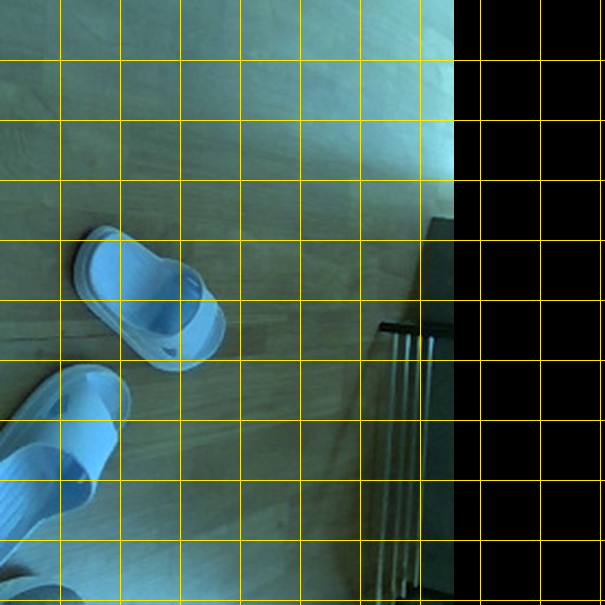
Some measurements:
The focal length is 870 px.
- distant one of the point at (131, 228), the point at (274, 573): The point at (274, 573)
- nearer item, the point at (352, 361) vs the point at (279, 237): The point at (279, 237)
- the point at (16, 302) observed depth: 0.75 m
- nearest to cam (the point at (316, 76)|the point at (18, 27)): The point at (18, 27)
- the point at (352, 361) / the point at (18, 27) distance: 0.79 m
